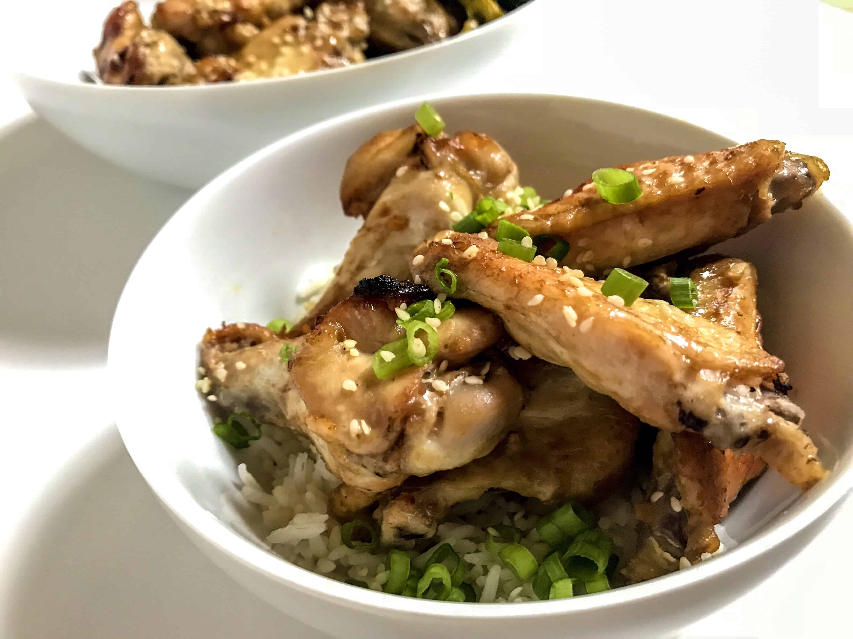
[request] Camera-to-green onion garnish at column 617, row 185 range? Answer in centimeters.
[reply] By my estimate, the green onion garnish at column 617, row 185 is 23.1 cm from the camera.
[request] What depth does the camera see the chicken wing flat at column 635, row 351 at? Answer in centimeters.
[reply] The chicken wing flat at column 635, row 351 has a depth from the camera of 19.3 cm.
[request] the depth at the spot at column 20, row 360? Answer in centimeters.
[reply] The scene depth at the spot at column 20, row 360 is 28.8 cm.
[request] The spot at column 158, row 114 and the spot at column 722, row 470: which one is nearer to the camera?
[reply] Looking at the spot at column 158, row 114 and the spot at column 722, row 470, what sits nearer the lens is the spot at column 722, row 470.
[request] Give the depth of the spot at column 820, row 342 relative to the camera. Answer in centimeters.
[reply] Along the camera's viewing axis, the spot at column 820, row 342 is 22.9 cm out.
